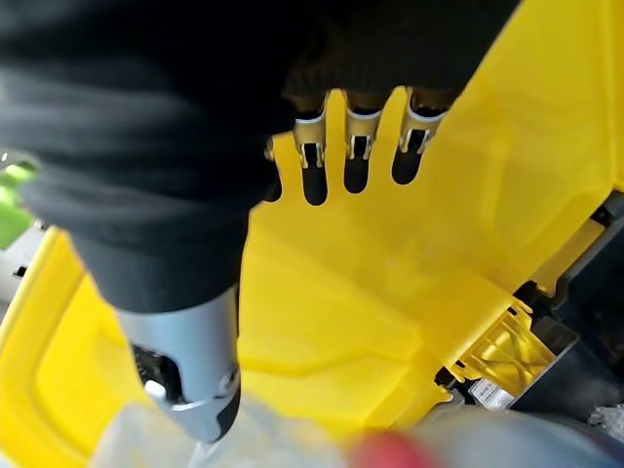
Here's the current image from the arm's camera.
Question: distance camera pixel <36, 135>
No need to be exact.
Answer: 5 cm

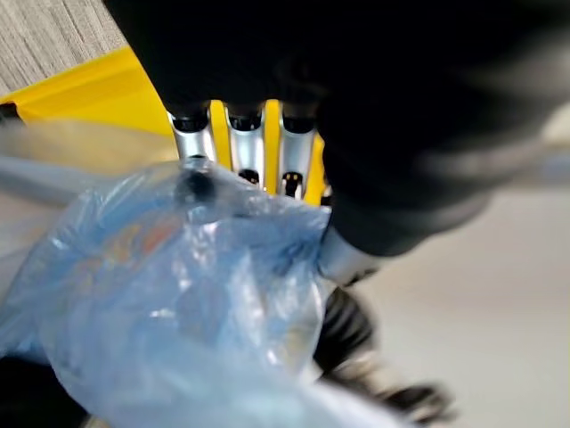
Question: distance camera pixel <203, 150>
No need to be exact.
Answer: 13 cm

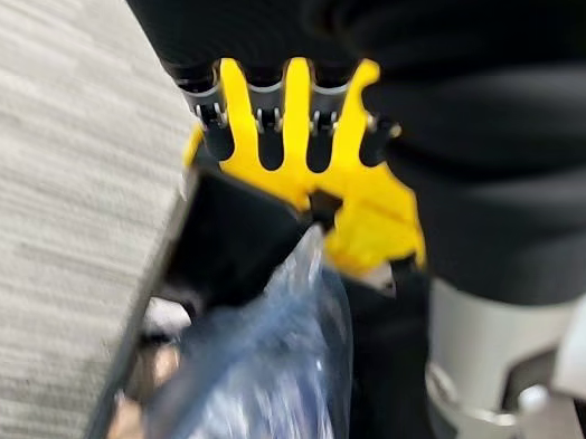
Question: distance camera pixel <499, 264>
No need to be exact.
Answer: 9 cm

